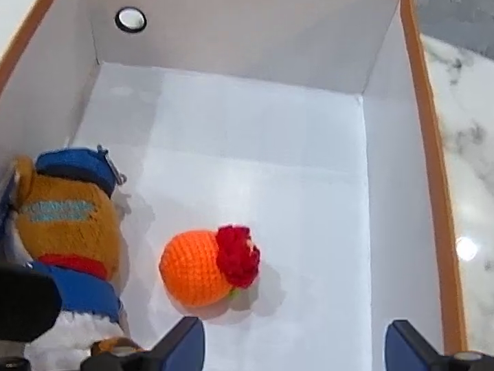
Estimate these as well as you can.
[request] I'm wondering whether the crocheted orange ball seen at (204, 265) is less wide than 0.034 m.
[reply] no
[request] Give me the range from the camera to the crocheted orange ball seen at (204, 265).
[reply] Looks like 26.3 cm.
